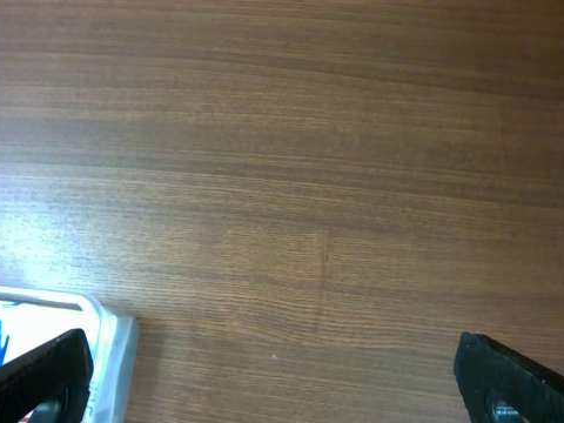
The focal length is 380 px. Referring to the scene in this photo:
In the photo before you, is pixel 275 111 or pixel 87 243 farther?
pixel 275 111

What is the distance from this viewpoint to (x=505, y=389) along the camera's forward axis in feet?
0.251

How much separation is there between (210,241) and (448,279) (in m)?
0.216

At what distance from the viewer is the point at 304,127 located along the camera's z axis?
38.5 centimetres

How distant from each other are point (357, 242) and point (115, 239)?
0.225 m

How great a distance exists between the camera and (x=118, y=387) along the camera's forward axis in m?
0.302

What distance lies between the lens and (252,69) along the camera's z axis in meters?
0.407

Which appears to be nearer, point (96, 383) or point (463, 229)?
point (96, 383)

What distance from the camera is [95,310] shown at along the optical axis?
291 mm

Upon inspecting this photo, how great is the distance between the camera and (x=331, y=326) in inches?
12.88

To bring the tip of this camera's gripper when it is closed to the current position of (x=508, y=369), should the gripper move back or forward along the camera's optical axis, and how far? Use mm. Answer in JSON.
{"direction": "back", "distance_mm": 19}

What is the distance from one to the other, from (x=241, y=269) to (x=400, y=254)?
0.472 feet

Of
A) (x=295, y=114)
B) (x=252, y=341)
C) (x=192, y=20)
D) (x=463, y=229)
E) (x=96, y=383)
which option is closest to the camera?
(x=96, y=383)

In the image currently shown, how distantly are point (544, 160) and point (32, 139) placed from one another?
51.5 centimetres

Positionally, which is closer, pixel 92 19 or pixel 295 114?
pixel 295 114

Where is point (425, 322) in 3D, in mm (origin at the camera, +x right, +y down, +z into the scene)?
(124, 95, 326)

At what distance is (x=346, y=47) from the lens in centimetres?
41.2

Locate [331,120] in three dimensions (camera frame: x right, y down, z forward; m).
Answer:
(0.051, -0.092, 0.386)

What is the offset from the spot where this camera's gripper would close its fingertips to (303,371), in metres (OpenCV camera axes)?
(0.018, 0.099, 0.222)

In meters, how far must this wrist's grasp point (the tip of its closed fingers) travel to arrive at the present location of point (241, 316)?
0.246

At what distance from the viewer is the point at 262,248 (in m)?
0.349

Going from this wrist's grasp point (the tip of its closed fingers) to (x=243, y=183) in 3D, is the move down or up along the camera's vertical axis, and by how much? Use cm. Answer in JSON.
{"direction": "up", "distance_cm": 6.1}

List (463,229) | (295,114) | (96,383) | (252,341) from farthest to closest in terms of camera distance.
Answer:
(295,114) > (463,229) > (252,341) > (96,383)

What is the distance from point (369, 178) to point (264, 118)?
12.2cm

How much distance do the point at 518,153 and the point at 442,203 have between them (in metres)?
0.096

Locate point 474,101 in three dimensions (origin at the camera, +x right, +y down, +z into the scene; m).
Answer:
(0.198, -0.113, 0.389)

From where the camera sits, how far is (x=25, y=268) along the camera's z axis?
0.350 m
